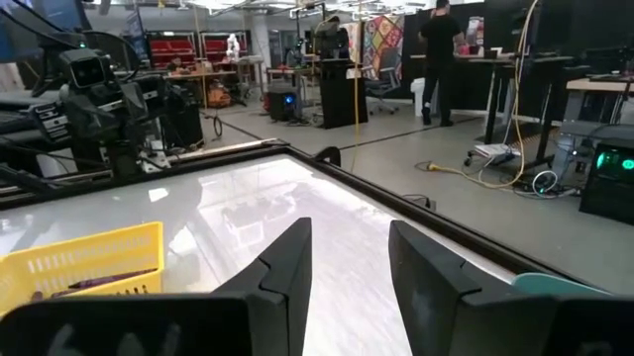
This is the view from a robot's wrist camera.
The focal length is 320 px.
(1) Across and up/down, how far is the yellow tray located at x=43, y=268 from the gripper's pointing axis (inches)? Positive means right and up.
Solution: [-11.8, -5.8]
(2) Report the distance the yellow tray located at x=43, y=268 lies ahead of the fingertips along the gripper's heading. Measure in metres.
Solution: 0.182
